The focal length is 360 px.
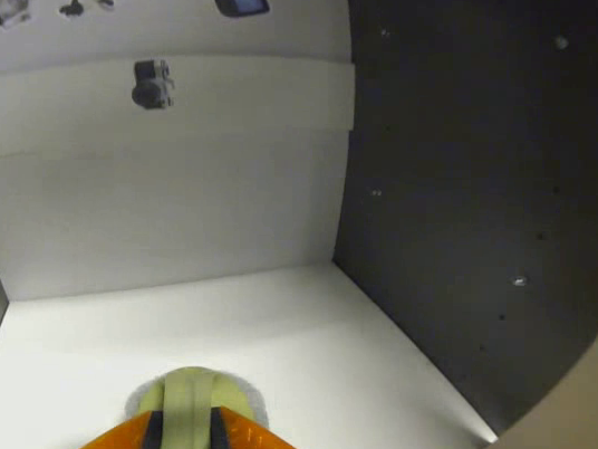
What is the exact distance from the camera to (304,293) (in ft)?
1.167

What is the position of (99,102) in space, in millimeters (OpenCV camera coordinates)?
(-148, -115, 235)

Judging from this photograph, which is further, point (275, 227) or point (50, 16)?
point (275, 227)

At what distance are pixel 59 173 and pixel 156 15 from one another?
17.5 cm

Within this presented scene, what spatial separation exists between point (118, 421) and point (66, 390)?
0.170 ft

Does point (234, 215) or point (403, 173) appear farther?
point (234, 215)

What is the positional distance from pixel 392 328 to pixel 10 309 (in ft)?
1.207

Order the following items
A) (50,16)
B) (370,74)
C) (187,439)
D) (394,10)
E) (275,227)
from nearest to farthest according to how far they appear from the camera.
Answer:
(187,439) → (50,16) → (394,10) → (370,74) → (275,227)

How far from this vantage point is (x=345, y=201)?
14.96 inches

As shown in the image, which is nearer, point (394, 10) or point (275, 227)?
point (394, 10)

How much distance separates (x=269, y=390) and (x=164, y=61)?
0.299 meters

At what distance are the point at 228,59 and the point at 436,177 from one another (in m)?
0.198

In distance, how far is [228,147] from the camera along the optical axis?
0.304 m

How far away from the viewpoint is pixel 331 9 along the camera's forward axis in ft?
0.960

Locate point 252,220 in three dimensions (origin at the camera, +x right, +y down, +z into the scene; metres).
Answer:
(-0.045, -0.004, 0.348)

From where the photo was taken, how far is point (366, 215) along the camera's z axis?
1.146ft

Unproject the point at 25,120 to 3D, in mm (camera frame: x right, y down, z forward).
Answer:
(-204, -100, 207)

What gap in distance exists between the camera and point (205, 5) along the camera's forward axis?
0.245 m

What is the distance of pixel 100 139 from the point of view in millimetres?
247

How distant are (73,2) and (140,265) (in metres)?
0.283

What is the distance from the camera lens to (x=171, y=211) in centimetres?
30.5

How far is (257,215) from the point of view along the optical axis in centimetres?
34.8

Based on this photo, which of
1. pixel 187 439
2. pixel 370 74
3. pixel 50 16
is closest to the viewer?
pixel 187 439
